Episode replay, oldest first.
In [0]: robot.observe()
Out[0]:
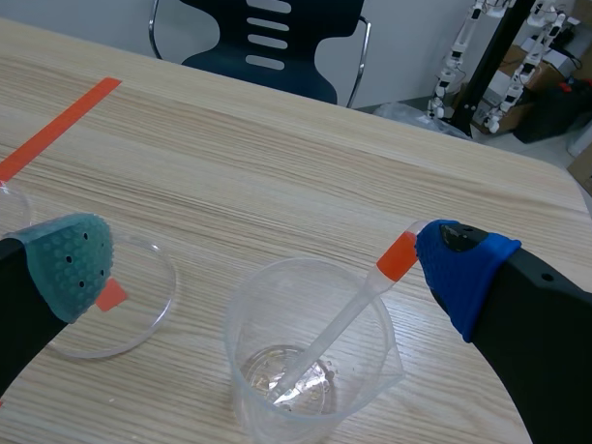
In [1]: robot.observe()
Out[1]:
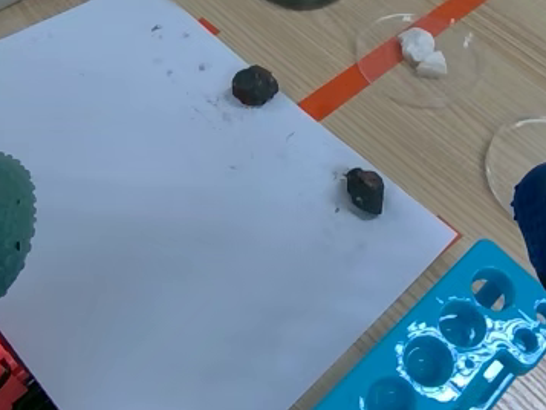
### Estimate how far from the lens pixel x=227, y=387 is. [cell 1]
Approx. 11.7 in.

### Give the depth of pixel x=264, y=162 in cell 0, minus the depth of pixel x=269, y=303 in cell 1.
1.9 in.

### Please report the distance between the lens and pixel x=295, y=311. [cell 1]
Approx. 12.5 in.

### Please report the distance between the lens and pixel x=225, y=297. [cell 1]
Approx. 12.6 in.

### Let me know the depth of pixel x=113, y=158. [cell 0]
Approx. 13.5 in.

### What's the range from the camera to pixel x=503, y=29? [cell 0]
Approx. 53.8 in.

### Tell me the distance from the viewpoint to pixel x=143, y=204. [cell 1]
Approx. 13.7 in.

